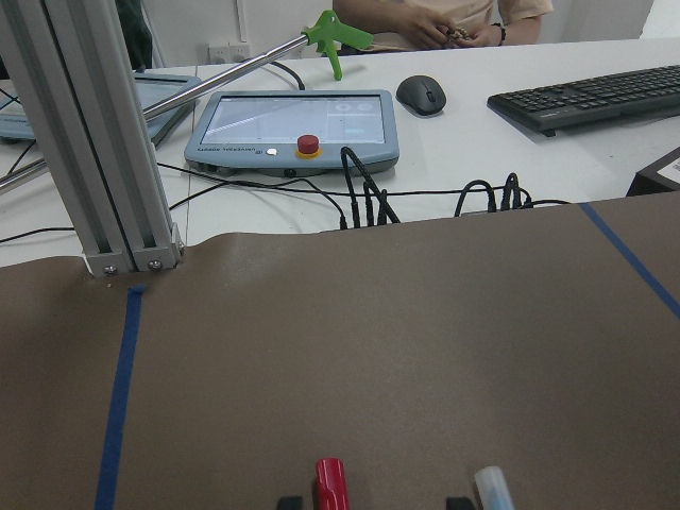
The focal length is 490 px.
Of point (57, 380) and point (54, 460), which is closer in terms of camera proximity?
point (54, 460)

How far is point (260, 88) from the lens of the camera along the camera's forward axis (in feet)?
2.951

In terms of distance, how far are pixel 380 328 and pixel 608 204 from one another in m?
0.274

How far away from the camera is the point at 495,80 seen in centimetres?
94.9

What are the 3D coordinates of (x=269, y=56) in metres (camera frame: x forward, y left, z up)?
(0.833, 0.119, 0.338)

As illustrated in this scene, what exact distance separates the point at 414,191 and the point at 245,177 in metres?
0.233

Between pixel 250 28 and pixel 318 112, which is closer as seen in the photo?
pixel 318 112

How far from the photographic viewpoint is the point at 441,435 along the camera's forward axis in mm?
294

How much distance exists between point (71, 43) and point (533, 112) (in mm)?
697

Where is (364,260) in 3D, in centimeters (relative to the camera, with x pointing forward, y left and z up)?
(40.7, -2.1, -0.3)

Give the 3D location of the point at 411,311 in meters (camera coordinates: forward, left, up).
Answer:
(0.366, -0.053, -0.041)

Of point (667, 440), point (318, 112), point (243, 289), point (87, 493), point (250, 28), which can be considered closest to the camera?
point (87, 493)

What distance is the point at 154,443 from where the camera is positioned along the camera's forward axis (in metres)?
0.289

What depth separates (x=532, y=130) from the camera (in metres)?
0.787

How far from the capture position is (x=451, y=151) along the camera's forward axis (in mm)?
746

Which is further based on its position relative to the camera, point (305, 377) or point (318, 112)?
point (318, 112)

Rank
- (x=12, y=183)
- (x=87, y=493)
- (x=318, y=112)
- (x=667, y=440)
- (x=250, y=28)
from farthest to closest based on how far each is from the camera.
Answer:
(x=250, y=28) → (x=318, y=112) → (x=12, y=183) → (x=667, y=440) → (x=87, y=493)

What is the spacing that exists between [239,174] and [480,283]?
1.354 ft

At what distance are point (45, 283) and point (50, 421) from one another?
12.7 cm

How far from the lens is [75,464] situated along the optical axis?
279mm

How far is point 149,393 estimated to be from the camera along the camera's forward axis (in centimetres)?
31.3

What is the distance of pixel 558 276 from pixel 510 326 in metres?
0.073

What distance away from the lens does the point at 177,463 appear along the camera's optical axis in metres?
0.280
